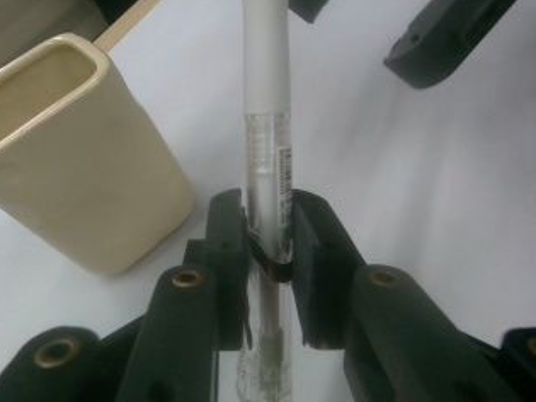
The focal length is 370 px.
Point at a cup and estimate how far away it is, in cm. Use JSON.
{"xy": [55, 147], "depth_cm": 15.5}
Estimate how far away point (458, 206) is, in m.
0.18
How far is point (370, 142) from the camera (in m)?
0.23
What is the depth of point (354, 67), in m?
0.28
